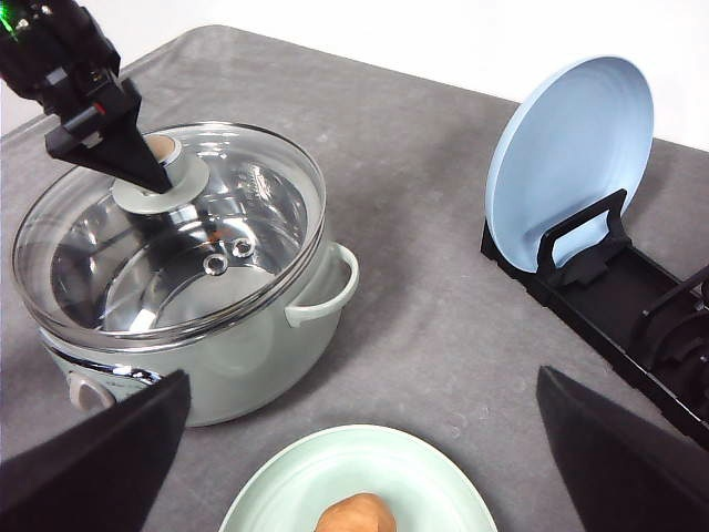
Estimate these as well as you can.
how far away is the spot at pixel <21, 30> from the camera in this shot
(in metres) 0.286m
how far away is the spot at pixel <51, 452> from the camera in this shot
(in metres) 0.084m
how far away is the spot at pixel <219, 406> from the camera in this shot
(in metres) 0.390m
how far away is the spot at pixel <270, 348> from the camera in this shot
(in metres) 0.376m
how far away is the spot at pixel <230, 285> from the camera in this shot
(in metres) 0.514m
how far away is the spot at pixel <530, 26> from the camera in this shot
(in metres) 0.658m
